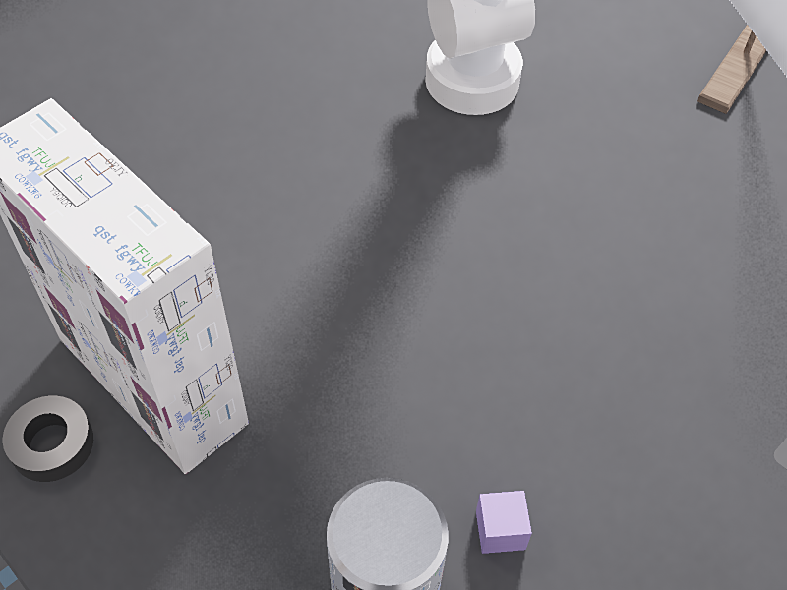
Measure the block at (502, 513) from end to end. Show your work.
Physical span ≈ 4.1 cm
Edge pixels: (501, 493), (506, 551)
Apparent span = √((506 − 501)² + (551 − 493)²) = 58 px
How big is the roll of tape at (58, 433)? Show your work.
Physical span ≈ 6.0 cm
Edge pixels: (9, 458), (86, 419)
Apparent span = √((86 − 9)² + (458 − 419)²) = 86 px
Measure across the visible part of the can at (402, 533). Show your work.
Physical span ≈ 7.3 cm
Edge pixels: (327, 533), (448, 533)
Apparent span = 448 − 327 = 121 px
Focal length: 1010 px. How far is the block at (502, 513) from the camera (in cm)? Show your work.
Distance = focal length × physical span / apparent span = 1010 × 4.1 / 58 = 71.4 cm
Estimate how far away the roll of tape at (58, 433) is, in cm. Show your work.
Distance = focal length × physical span / apparent span = 1010 × 6.0 / 86 = 70.5 cm
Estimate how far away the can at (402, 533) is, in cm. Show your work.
Distance = focal length × physical span / apparent span = 1010 × 7.3 / 121 = 60.9 cm
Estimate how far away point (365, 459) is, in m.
0.76
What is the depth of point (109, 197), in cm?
60.1
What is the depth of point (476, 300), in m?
0.84
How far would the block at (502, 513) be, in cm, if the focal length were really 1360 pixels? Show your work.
Distance = focal length × physical span / apparent span = 1360 × 4.1 / 58 = 96.1 cm
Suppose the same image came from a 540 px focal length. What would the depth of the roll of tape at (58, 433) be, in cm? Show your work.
Distance = focal length × physical span / apparent span = 540 × 6.0 / 86 = 37.7 cm
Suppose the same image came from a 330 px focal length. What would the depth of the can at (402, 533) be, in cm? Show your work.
Distance = focal length × physical span / apparent span = 330 × 7.3 / 121 = 19.9 cm
